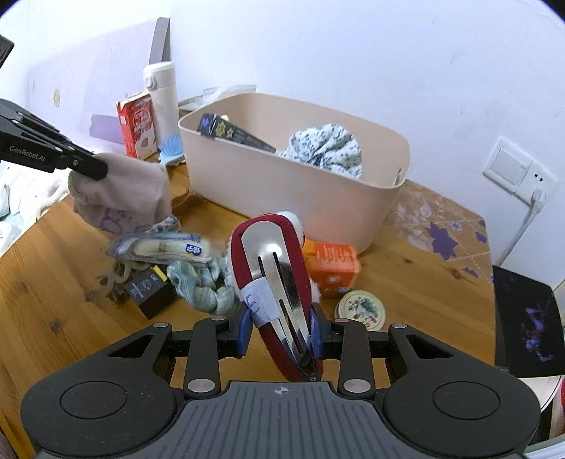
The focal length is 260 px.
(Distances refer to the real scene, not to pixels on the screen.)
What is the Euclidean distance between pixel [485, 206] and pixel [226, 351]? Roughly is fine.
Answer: 574 millimetres
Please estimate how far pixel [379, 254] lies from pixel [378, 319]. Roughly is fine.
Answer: Best guess: 113 millimetres.
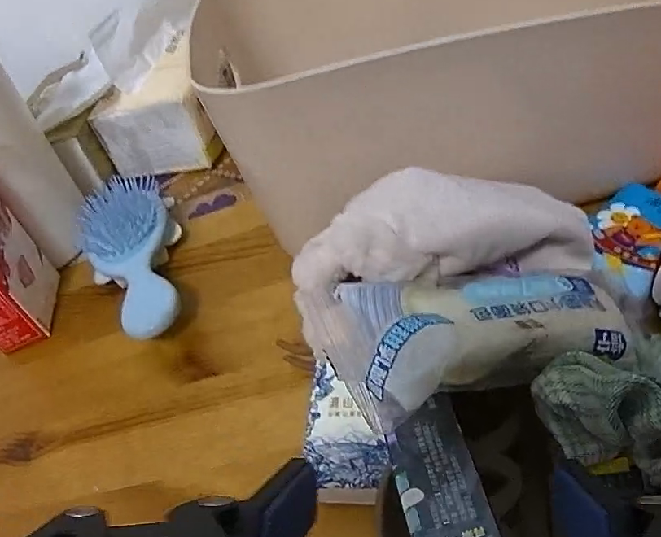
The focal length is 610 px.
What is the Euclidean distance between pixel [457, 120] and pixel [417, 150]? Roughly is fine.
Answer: 21 millimetres
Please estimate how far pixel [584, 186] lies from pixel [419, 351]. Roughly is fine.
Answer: Best guess: 155 millimetres.
